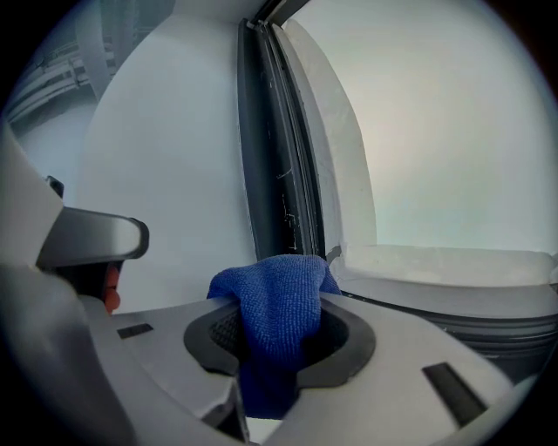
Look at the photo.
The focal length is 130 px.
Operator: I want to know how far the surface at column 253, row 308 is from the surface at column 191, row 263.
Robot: around 0.133 m
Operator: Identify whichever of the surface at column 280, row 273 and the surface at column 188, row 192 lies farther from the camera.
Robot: the surface at column 188, row 192
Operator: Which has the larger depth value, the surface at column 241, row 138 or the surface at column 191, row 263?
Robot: the surface at column 241, row 138
